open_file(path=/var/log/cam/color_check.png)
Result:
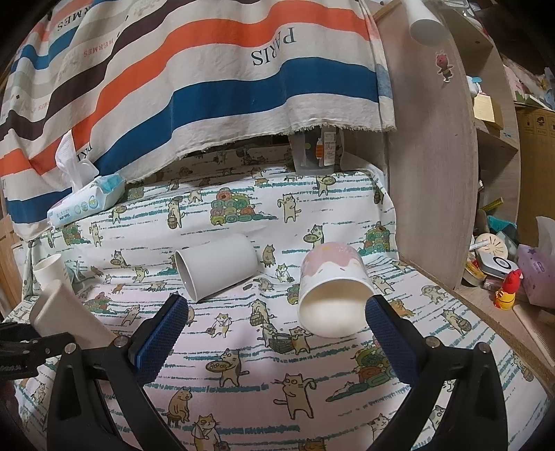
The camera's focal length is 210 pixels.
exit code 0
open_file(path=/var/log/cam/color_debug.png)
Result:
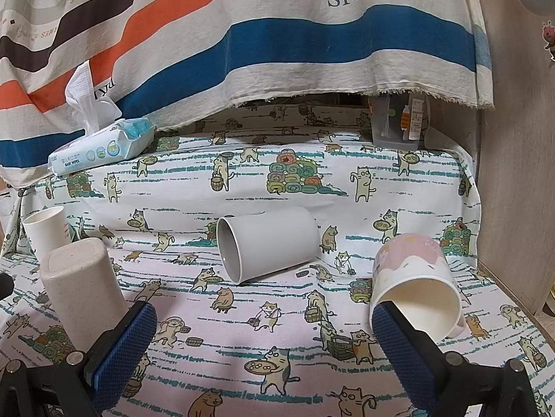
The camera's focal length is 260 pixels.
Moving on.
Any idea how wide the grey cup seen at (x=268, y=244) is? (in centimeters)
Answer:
7.1 cm
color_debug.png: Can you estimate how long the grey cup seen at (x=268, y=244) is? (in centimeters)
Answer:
13.2 cm
